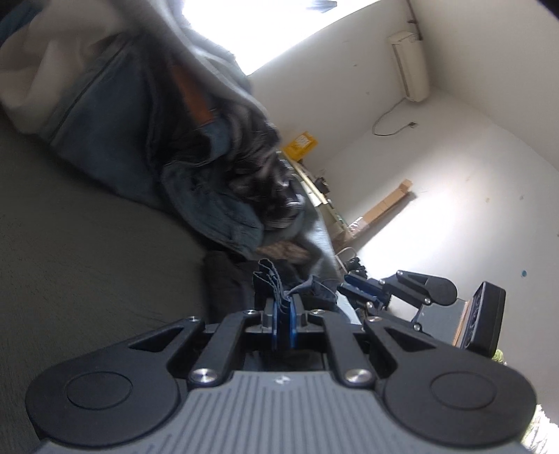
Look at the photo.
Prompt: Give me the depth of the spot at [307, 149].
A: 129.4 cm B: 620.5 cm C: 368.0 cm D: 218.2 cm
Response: D

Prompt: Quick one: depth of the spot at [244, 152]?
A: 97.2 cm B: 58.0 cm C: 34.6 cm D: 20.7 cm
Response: C

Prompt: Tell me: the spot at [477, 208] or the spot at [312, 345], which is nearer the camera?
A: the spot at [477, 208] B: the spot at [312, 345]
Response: B

